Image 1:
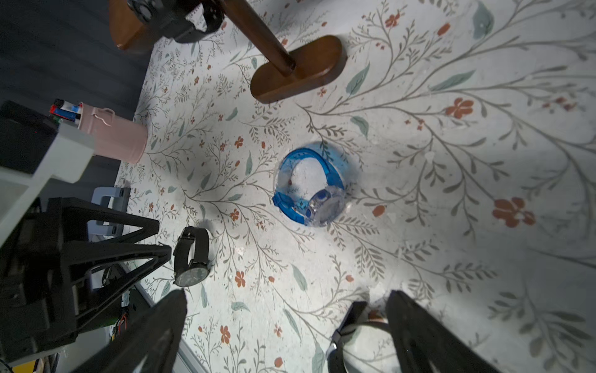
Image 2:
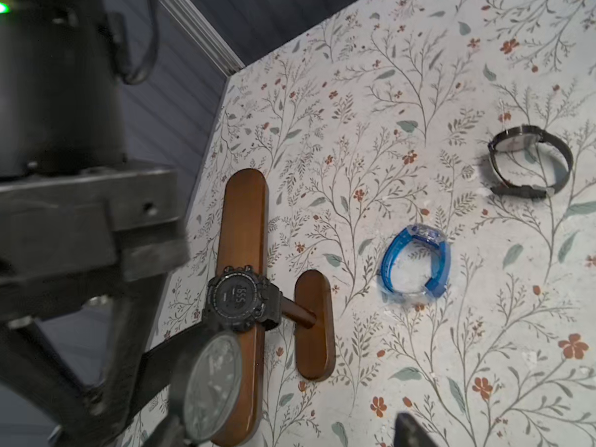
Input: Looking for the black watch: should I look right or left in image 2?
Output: right
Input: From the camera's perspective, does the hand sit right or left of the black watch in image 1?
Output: right
